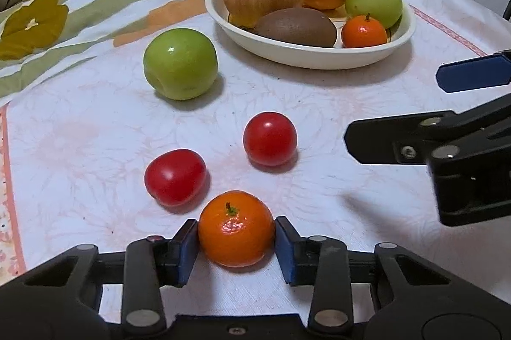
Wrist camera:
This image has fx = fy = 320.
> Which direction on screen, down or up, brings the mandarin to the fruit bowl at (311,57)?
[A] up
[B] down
A
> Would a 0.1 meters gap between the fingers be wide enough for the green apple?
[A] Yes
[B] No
A
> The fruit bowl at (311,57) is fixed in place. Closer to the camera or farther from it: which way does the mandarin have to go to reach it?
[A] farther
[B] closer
A
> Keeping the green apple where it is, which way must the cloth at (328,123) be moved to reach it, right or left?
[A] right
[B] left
B
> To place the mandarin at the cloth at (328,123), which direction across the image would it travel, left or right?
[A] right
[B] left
A
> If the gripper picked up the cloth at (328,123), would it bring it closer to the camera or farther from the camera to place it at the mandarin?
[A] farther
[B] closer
B
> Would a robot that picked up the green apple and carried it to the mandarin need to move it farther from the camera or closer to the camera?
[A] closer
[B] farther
A
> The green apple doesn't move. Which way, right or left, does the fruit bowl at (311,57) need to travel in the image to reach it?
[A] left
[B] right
A
